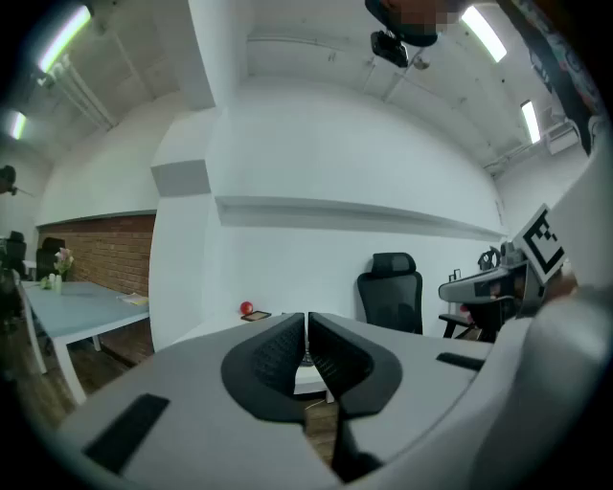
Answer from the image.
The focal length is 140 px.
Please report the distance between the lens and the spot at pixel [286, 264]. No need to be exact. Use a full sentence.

Seen from the camera, the spot at pixel [286, 264] lies at a depth of 0.98m.

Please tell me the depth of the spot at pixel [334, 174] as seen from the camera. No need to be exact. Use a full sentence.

In this image, the depth of the spot at pixel [334, 174] is roughly 0.98m.

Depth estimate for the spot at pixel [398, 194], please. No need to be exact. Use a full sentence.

Along the camera's viewing axis, the spot at pixel [398, 194] is 1.06m out.

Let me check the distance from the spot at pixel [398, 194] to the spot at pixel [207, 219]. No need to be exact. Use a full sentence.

The spot at pixel [398, 194] and the spot at pixel [207, 219] sit about 1.42m from each other.

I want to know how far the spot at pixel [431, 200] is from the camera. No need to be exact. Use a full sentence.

The distance from the camera to the spot at pixel [431, 200] comes out to 1.14m.

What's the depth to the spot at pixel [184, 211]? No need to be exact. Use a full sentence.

Along the camera's viewing axis, the spot at pixel [184, 211] is 0.73m out.

